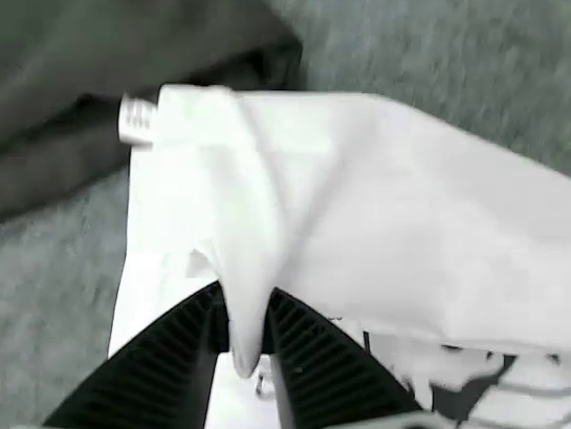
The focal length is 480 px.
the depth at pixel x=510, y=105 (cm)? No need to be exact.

Its depth is about 19 centimeters.

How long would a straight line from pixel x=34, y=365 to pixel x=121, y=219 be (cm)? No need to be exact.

roughly 7 centimeters

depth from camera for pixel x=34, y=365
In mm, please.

192 millimeters or so.

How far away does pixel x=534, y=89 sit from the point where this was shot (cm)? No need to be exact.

I'd say 19 centimeters.

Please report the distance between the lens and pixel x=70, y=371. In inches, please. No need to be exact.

I'd estimate 8 inches.

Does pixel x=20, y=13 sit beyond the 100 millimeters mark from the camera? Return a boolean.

True

